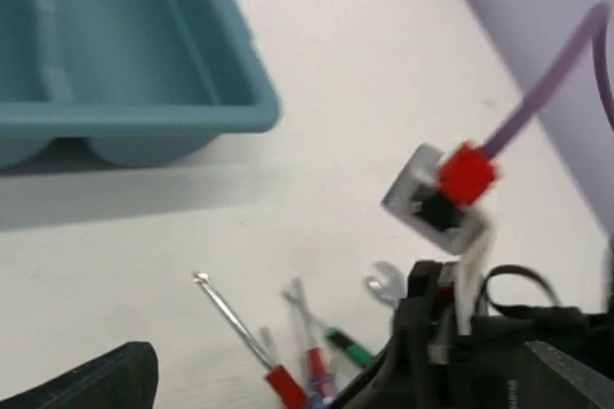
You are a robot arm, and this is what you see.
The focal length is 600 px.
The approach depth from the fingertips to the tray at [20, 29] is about twenty-six centimetres.
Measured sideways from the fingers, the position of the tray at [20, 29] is nineteen centimetres left.
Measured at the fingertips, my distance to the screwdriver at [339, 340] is thirty-one centimetres.
